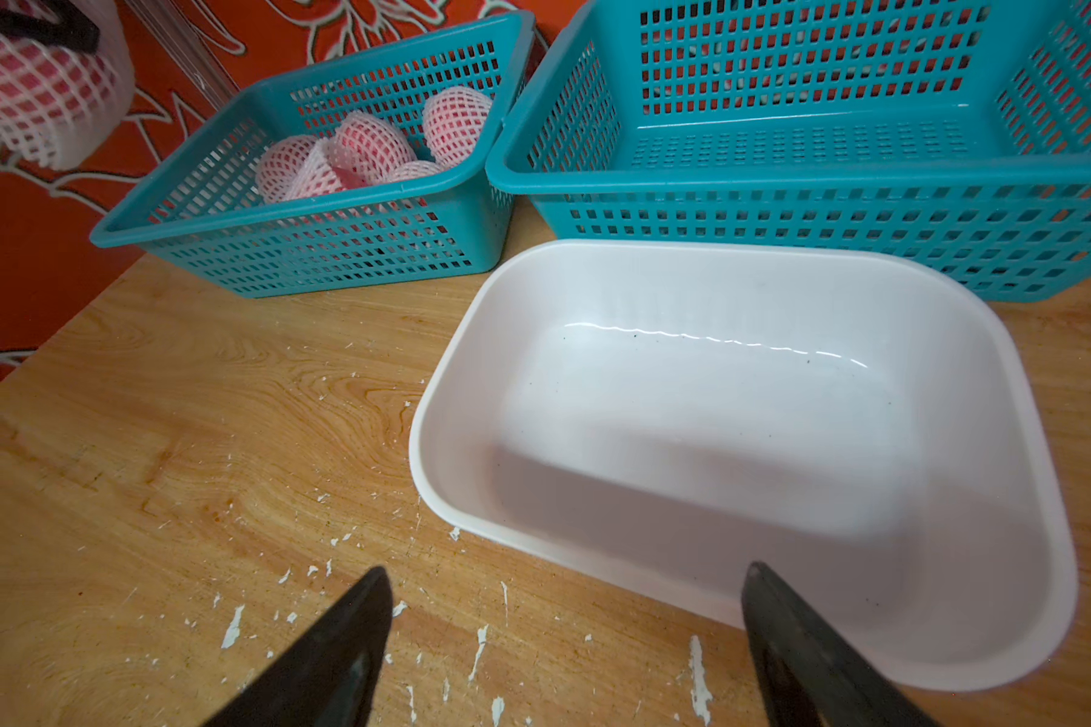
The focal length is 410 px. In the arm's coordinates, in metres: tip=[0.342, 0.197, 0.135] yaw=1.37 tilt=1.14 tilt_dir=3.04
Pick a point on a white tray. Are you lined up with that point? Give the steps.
White tray: at (685, 412)
Spot straight below the gripper: (628, 643)
Offset right in the picture ≈ 0.043 m
Offset up in the picture ≈ 0.106 m
Picture right, in the arm's axes = (cos(yaw), sin(yaw)) = (cos(1.37), sin(1.37)) = (0.199, 0.980)
Picture up, in the arm's axes = (-sin(yaw), cos(yaw)) = (-0.980, 0.199)
Move = offset right * picture right + offset up * picture up = 0.043 * (0.199, 0.980) + 0.106 * (-0.980, 0.199) = (-0.095, 0.063) m
Target = tip + move = (0.342, 0.197) + (-0.095, 0.063) = (0.247, 0.260) m
Distance to move = sqrt((-0.095)^2 + 0.063^2) = 0.114 m
Lined up (within 0.02 m)? 0.114 >= 0.02, so no
